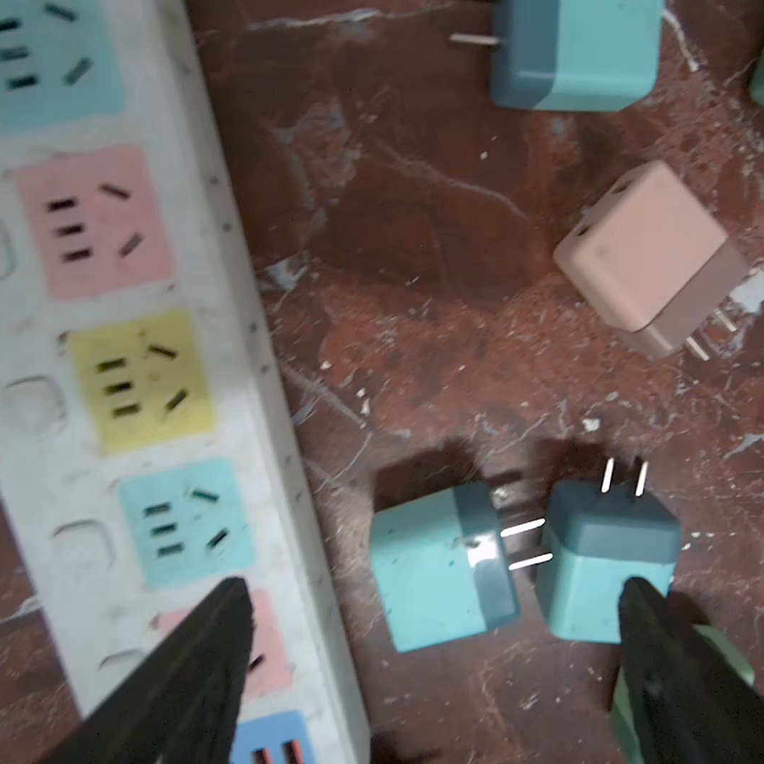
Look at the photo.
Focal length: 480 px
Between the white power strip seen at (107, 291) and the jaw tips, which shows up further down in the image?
The jaw tips.

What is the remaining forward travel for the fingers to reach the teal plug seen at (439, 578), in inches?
Roughly 2in.

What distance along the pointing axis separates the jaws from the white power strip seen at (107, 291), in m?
Roughly 0.06m.

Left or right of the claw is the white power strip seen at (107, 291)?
Left.

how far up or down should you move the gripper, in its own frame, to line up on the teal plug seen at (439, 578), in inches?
Down: 2in.

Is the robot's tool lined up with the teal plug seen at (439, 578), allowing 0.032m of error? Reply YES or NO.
NO.

